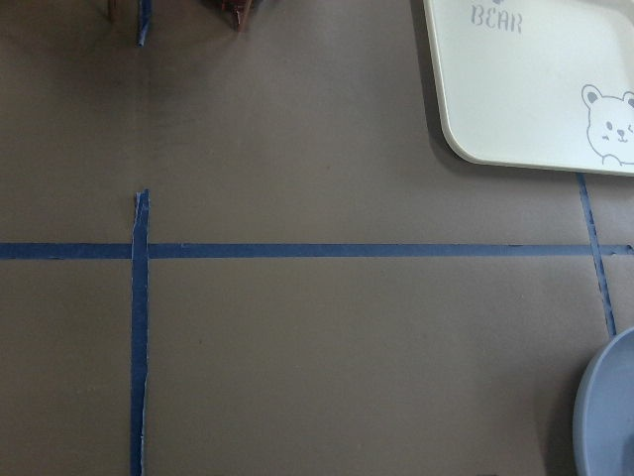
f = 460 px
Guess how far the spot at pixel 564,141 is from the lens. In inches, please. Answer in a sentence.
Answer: In camera coordinates, the spot at pixel 564,141 has a depth of 17.5 inches.
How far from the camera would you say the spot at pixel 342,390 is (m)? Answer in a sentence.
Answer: The distance between the lens and the spot at pixel 342,390 is 0.315 metres.
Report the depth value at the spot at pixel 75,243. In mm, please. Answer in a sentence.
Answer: In this image, the depth of the spot at pixel 75,243 is roughly 278 millimetres.
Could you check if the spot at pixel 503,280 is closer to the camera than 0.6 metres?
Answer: Yes.
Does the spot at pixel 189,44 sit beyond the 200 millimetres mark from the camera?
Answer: Yes.
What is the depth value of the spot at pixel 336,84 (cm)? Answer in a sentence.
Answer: The spot at pixel 336,84 has a depth from the camera of 37.0 centimetres.
